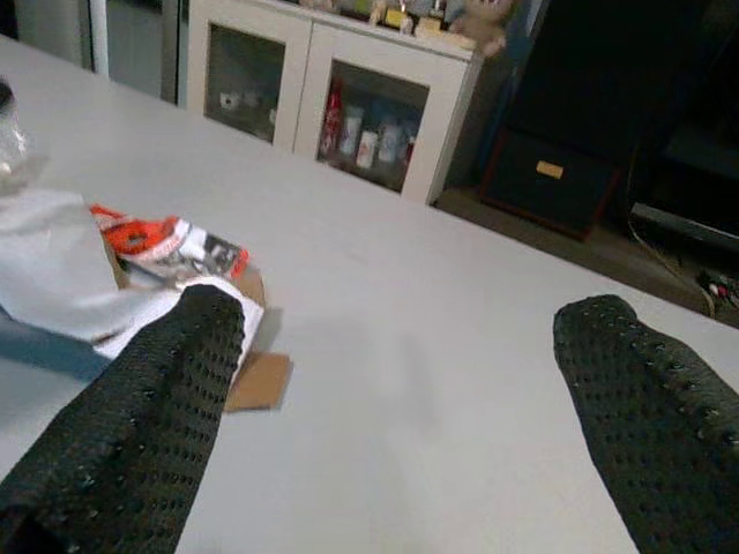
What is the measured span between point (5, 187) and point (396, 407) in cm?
34.8

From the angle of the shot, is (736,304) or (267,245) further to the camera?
(736,304)

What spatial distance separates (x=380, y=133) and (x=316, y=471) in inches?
38.53

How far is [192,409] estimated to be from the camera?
0.07m

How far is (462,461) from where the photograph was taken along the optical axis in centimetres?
24.0

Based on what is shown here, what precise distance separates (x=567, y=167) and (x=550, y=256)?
44.5cm

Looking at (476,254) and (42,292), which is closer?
(42,292)

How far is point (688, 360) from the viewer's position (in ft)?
0.23

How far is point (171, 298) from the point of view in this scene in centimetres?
26.1

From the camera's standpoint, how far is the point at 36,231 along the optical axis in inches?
10.17

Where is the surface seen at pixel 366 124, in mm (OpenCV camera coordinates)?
(-7, -352, 1106)

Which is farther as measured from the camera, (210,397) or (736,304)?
(736,304)

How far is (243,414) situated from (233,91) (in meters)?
1.18

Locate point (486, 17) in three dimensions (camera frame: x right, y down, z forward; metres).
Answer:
(0.272, -0.591, 1.076)

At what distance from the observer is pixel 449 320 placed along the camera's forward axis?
1.170ft

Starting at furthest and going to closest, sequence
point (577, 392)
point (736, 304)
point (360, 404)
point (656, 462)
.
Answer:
point (736, 304), point (360, 404), point (577, 392), point (656, 462)

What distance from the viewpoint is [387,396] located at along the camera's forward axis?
269 millimetres

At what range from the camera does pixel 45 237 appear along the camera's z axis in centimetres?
26.1

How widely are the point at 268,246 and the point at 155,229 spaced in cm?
8.8

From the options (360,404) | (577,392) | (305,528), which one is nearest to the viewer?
(577,392)

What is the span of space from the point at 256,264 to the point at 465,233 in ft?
0.86

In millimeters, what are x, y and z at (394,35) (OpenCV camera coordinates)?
(49, -469, 918)

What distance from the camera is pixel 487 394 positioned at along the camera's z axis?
0.954 ft
